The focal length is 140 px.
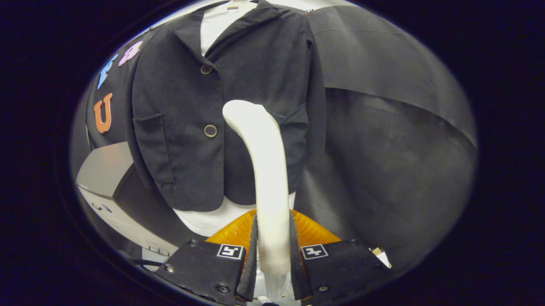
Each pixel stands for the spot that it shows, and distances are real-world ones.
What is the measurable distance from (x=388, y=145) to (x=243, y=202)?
0.449 metres

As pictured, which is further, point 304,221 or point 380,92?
point 380,92

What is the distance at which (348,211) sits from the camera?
1.855 feet

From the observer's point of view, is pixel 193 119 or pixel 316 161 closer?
pixel 193 119

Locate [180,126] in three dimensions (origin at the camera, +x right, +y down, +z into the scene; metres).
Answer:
(-0.150, -0.051, 0.171)

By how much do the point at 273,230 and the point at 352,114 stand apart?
0.478 m

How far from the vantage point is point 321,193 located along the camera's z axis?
0.745m

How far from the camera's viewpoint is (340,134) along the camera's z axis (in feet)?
1.638

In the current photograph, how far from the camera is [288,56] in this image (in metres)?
0.169

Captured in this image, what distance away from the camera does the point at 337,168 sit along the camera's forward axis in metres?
0.588

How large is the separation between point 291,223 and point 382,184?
44.7cm

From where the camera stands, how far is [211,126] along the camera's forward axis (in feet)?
0.610

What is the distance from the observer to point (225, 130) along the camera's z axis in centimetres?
19.9

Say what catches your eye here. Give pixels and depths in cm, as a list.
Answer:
- white curved steamer handle (266, 170): 12.6 cm
- dark corduroy buttoned jacket (221, 106): 17.9 cm

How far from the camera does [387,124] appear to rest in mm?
301

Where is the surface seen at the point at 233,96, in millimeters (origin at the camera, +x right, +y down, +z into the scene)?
(-64, -101, 179)

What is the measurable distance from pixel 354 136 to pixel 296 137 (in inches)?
12.55

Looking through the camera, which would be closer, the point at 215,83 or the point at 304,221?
the point at 304,221
